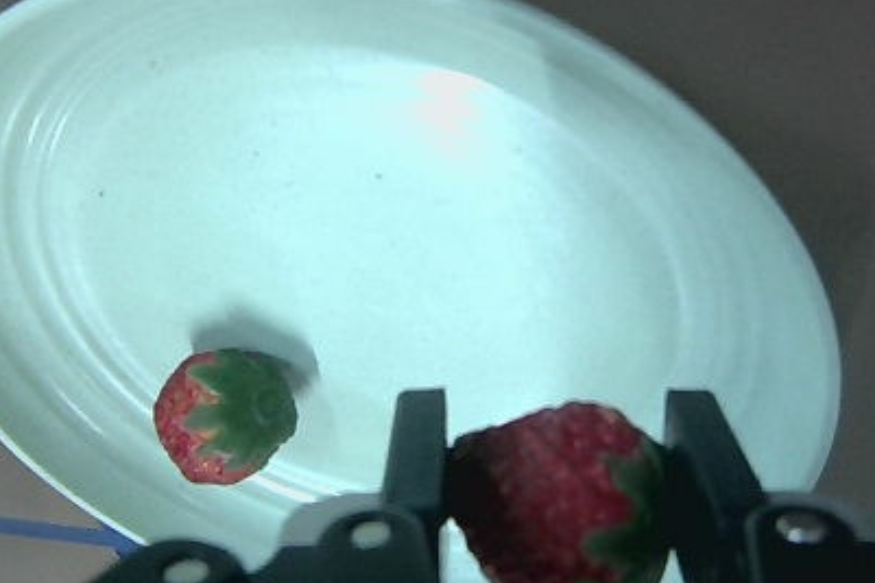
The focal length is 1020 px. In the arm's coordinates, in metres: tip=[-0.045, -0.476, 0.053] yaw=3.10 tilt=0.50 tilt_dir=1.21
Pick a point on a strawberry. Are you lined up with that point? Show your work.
Strawberry: pixel (553, 494)
Where the gripper would land: (559, 445)
Error right in the image ≈ 0.002 m
Error up in the image ≈ 0.018 m (measured in the arm's xy plane; from this camera angle, the point appears below the landing spot)
Image right, in the arm's axes = (cos(yaw), sin(yaw)) = (cos(3.10), sin(3.10)) = (-0.999, 0.042)
Image up, in the arm's axes = (-sin(yaw), cos(yaw)) = (-0.042, -0.999)
Move = error right × image right + error up × image up = 0.002 × (-0.999, 0.042) + 0.018 × (-0.042, -0.999) = (-0.003, -0.018) m
Goal = tip + move = (-0.045, -0.476) + (-0.003, -0.018) = (-0.048, -0.494) m
Distance to move = √((-0.003)² + (-0.018)²) = 0.018 m
Lined up (within 0.02 m)? 0.018 < 0.02, so yes
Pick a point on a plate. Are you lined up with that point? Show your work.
Plate: pixel (365, 169)
Where the gripper would land: (559, 445)
Error right in the image ≈ -0.045 m
Error up in the image ≈ 0.008 m
Image right, in the arm's axes = (cos(yaw), sin(yaw)) = (cos(3.10), sin(3.10)) = (-0.999, 0.042)
Image up, in the arm's axes = (-sin(yaw), cos(yaw)) = (-0.042, -0.999)
Move = error right × image right + error up × image up = -0.045 × (-0.999, 0.042) + 0.008 × (-0.042, -0.999) = (0.045, -0.010) m
Goal = tip + move = (-0.045, -0.476) + (0.045, -0.010) = (0.000, -0.486) m
Distance to move = √(0.045² + (-0.010)²) = 0.046 m
Lined up (within 0.02 m)? 0.046 ≥ 0.02, so no
